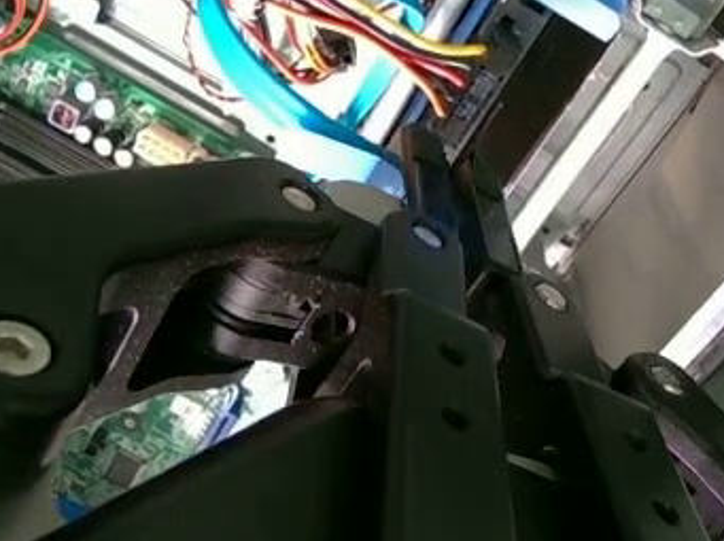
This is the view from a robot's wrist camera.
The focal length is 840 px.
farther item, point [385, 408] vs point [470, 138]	Point [470, 138].
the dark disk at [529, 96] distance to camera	17 cm.
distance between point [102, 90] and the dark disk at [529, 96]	21 cm.
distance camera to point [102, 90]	33 cm.
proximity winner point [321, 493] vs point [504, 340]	Point [321, 493].
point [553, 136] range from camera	17 cm.
